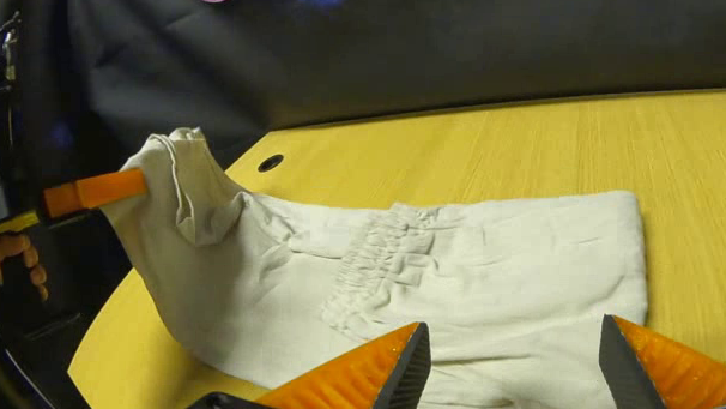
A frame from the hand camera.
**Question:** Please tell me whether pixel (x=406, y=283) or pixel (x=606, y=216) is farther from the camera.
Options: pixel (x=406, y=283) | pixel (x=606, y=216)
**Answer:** pixel (x=406, y=283)

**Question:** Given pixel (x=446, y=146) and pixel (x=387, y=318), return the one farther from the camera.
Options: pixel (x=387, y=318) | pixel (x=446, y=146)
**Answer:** pixel (x=446, y=146)

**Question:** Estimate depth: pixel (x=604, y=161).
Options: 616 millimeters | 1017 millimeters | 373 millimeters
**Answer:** 373 millimeters

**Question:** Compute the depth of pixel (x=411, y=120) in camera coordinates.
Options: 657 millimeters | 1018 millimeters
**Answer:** 657 millimeters

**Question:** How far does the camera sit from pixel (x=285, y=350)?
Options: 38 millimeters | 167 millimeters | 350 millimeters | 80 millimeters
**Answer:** 350 millimeters

